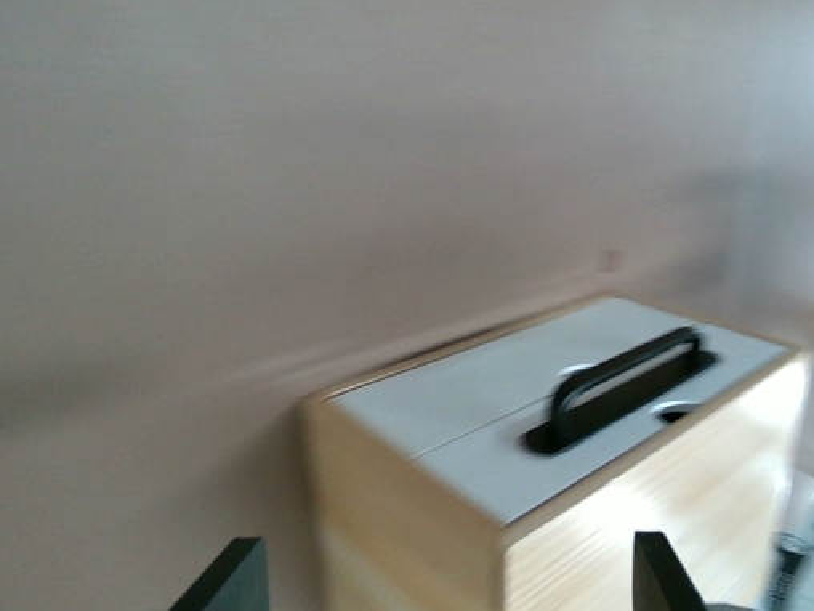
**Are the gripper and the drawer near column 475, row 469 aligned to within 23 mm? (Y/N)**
N

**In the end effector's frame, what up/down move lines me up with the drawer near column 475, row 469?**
down 44 mm

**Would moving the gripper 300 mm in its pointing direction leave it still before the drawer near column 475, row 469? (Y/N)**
N

